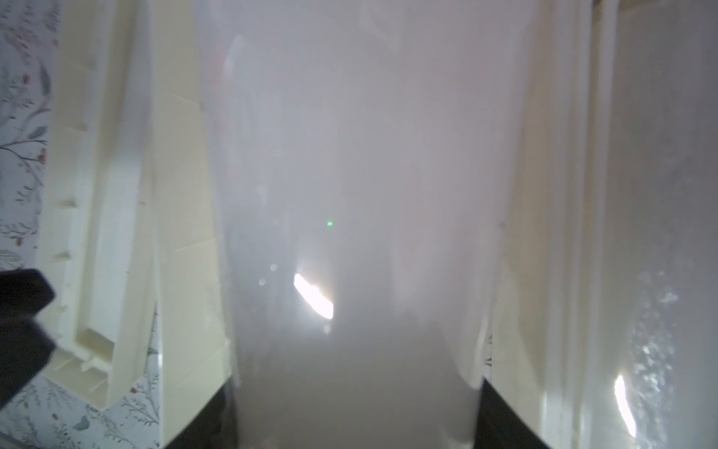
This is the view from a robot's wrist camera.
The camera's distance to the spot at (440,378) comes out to 3.2 inches.
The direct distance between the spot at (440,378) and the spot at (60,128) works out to 14.1 inches.
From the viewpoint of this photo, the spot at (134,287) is 8.6 inches away.
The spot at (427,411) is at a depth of 2.7 inches.
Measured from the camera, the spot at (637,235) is 5.6 inches away.
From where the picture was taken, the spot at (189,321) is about 6.4 inches away.
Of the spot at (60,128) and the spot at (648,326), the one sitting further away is the spot at (60,128).
